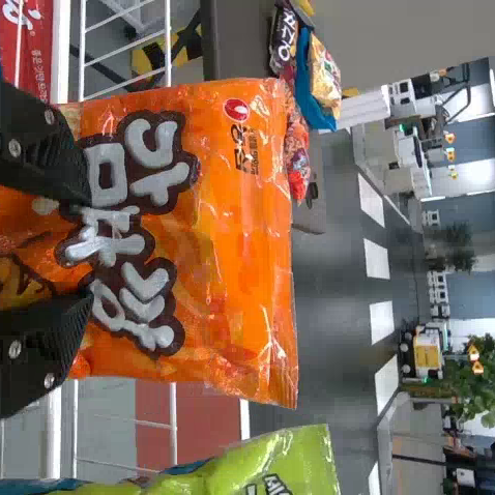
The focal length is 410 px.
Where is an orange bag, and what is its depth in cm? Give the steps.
Pixel: (179, 248)
Opposite edges: (96, 100), (96, 375)
Size in pixels = 375 − 100 = 275 px
Real size ≈ 12.3 cm
Distance from the camera = focal length × real size / size in pixels = 410 × 12.3 / 275 = 18.3 cm
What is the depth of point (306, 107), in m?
1.283
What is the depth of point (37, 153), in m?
0.137
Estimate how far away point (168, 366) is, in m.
0.177
